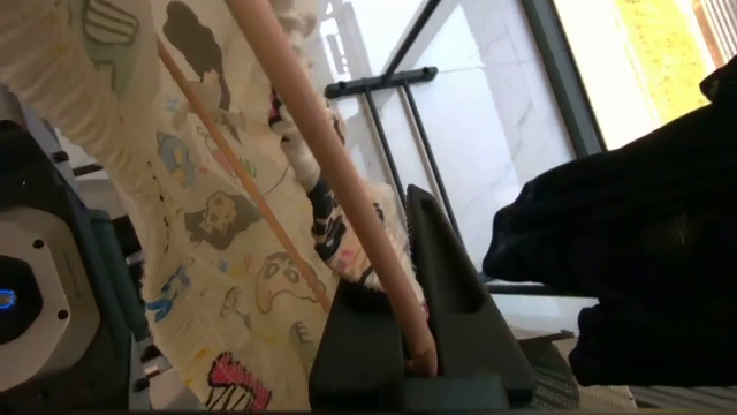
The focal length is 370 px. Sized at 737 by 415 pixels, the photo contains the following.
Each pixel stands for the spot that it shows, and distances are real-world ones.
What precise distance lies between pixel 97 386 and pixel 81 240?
0.410 ft

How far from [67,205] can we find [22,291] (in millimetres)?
77

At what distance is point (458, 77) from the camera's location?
1.173 metres

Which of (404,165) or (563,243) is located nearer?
(563,243)

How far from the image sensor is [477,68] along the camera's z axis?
118.8 cm

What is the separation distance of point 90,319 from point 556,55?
53.31 inches

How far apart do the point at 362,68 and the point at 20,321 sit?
0.988m

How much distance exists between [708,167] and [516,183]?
0.707 metres

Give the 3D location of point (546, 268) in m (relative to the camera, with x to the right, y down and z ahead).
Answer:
(0.317, 0.107, 0.649)

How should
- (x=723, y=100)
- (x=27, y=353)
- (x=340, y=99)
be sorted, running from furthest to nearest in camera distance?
(x=340, y=99) > (x=723, y=100) > (x=27, y=353)

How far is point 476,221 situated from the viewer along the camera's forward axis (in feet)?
3.666

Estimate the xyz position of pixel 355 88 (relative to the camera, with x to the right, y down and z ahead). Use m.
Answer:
(-0.029, -0.347, 1.092)

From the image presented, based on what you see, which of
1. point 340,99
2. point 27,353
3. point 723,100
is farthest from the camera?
point 340,99

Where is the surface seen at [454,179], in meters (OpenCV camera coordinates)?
(0.270, -0.084, 1.130)

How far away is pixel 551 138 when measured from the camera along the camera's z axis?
1.197 metres

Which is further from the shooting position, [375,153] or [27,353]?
[375,153]

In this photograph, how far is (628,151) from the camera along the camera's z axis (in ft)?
1.839

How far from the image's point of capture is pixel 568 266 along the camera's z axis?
601 mm

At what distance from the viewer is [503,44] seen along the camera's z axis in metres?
1.216

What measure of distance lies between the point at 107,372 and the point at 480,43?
4.145ft

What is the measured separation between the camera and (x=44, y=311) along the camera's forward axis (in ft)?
0.971

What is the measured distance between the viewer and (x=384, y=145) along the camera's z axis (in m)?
1.127

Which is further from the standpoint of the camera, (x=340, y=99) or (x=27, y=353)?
(x=340, y=99)
